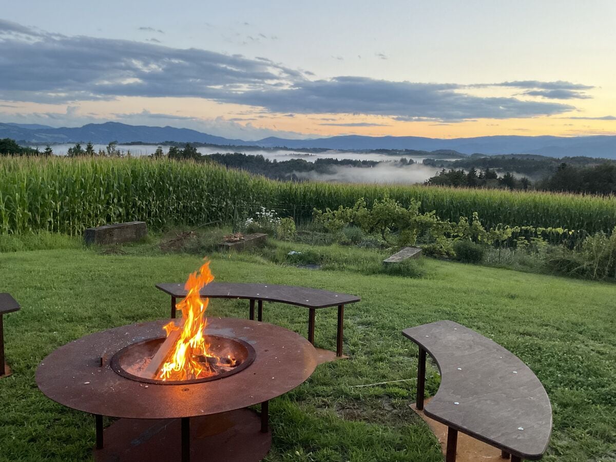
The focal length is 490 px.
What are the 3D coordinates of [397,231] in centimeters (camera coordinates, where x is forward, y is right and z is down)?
(1492, 273, 2)

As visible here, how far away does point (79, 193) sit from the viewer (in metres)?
11.3

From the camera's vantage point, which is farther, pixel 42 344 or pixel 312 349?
pixel 42 344

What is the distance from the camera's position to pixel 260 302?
497cm

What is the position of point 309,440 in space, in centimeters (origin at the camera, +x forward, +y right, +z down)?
(324, 1, 138)

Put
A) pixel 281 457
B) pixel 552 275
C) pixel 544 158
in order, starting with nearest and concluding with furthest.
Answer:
pixel 281 457 < pixel 552 275 < pixel 544 158

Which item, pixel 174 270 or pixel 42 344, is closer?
pixel 42 344

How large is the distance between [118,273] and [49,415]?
4.33 meters

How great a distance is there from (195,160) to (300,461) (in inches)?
545

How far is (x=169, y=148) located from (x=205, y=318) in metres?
14.4

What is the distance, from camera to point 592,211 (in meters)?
15.3

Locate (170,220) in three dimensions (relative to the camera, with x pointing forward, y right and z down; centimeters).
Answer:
(1338, -375, -27)

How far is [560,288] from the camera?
8352mm

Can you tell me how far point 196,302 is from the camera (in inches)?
138

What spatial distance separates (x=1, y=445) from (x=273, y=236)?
32.0 ft

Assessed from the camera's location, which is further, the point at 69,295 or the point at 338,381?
the point at 69,295

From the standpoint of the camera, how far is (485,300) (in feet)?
23.0

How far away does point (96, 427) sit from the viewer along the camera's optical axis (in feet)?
10.4

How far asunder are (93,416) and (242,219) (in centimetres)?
1087

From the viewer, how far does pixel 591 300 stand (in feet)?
24.3

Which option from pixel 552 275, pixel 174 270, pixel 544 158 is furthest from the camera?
pixel 544 158

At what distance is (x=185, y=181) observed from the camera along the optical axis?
45.8 feet

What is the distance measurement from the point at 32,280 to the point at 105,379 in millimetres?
5055
